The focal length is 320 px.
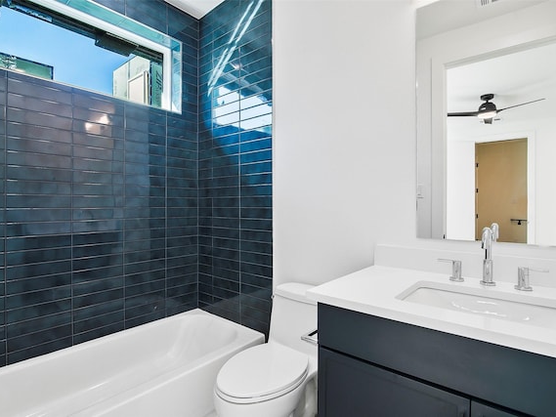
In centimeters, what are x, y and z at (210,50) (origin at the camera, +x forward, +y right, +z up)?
(241, -52, 121)

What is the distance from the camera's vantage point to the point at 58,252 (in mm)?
1783

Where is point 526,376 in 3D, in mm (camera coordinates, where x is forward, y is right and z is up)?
(719, 563, -381)

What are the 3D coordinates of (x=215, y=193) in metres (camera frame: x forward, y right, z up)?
(2.35, -0.47, 0.11)

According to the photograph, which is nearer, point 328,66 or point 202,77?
point 328,66

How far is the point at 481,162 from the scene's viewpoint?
135 centimetres

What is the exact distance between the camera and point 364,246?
161cm

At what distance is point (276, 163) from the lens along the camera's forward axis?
6.53 feet

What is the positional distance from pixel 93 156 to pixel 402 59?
1805mm

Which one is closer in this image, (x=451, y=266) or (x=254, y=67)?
(x=451, y=266)

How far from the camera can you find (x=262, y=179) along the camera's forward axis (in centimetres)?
204

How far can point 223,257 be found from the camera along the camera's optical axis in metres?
2.30

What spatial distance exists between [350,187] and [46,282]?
1.75 meters

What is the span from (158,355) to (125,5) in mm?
2356

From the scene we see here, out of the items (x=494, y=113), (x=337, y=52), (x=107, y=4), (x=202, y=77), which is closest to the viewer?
(x=494, y=113)

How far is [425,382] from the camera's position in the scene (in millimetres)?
854

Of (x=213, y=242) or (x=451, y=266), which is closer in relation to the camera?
(x=451, y=266)

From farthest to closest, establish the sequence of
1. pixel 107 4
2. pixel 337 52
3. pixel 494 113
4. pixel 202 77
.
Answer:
pixel 202 77 > pixel 107 4 > pixel 337 52 > pixel 494 113

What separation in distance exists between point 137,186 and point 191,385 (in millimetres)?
1287

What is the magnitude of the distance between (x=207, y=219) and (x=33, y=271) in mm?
1099

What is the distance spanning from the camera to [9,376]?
1565mm

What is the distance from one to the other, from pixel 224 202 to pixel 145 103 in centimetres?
94

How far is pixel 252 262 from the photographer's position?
2.11 meters
